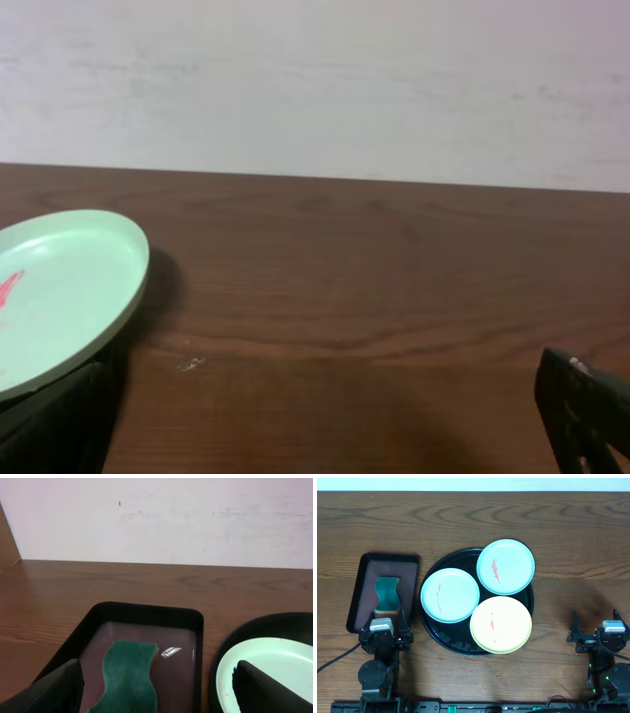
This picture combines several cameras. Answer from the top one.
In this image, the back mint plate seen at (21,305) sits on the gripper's left.
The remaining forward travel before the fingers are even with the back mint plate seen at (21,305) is 0.206 meters.
